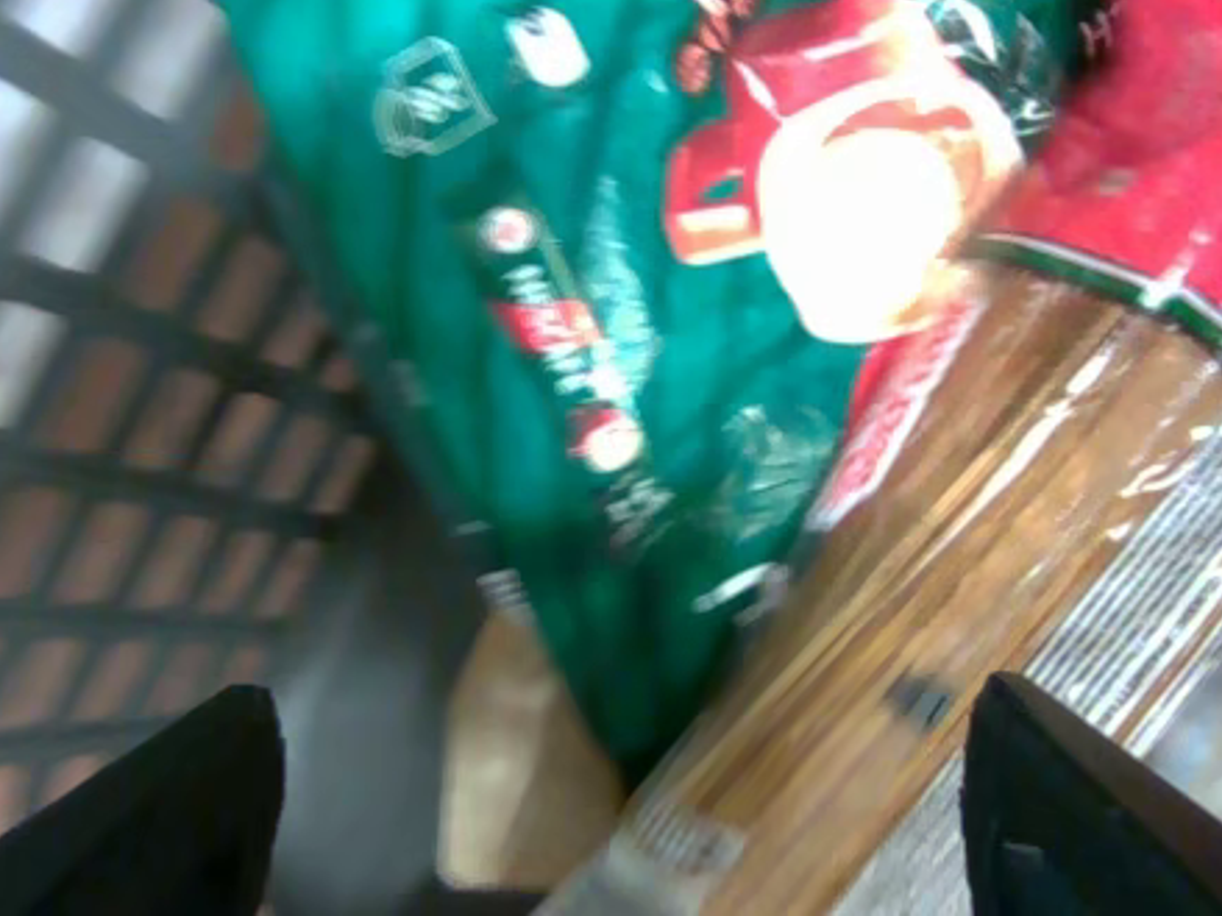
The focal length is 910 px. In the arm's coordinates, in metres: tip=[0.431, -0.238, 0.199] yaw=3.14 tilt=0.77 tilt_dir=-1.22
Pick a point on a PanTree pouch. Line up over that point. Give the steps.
PanTree pouch: at (1173, 368)
Going straight down, the gripper lands at: (709, 697)
Error right in the image ≈ 0.084 m
Error up in the image ≈ 0.056 m
Image right, in the arm's axes = (cos(yaw), sin(yaw)) = (cos(3.14), sin(3.14)) = (-1.000, 0.002)
Image up, in the arm's axes = (-sin(yaw), cos(yaw)) = (-0.002, -1.000)
Move = error right × image right + error up × image up = 0.084 × (-1.000, 0.002) + 0.056 × (-0.002, -1.000) = (-0.084, -0.056) m
Target = tip + move = (0.431, -0.238) + (-0.084, -0.056) = (0.347, -0.294) m
Distance to move = √((-0.084)² + (-0.056)²) = 0.101 m
Lined up before the move (within 0.02 m)? 0.101 ≥ 0.02, so no
